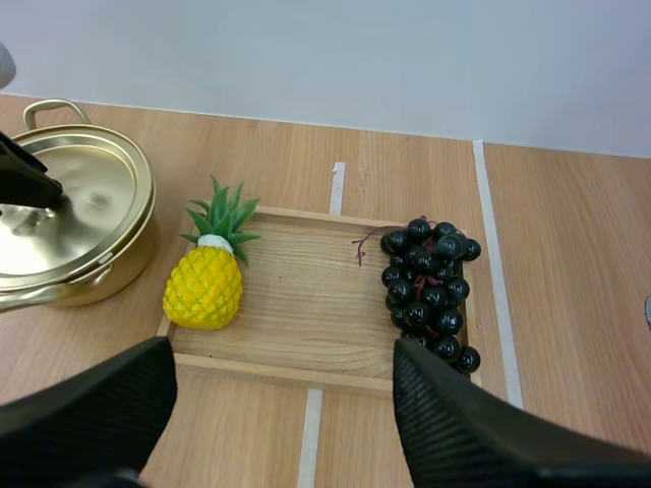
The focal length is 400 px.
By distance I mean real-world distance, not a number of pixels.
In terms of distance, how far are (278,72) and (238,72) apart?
44 millimetres

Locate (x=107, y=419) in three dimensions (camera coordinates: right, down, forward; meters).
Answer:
(-0.047, 0.036, 0.083)

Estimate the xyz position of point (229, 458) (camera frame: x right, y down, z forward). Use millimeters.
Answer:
(-74, 158, 293)

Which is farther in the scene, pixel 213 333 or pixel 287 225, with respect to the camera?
pixel 287 225

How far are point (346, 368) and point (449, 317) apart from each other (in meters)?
0.09

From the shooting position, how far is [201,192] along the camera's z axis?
0.42m

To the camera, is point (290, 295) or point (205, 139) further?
point (205, 139)

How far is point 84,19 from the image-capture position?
1.290 ft

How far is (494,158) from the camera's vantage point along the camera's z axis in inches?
18.31

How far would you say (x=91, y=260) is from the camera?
292 millimetres

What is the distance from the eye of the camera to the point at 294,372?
30.6 cm

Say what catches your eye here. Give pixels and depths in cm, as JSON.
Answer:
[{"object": "wooden tray", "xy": [304, 315], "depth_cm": 34.5}]

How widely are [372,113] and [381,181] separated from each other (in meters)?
0.09

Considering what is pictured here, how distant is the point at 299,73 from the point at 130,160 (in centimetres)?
19.7

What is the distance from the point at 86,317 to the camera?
1.132 ft

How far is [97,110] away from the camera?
1.576 feet

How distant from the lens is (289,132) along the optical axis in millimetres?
473

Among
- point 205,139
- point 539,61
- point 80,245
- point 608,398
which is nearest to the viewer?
point 80,245
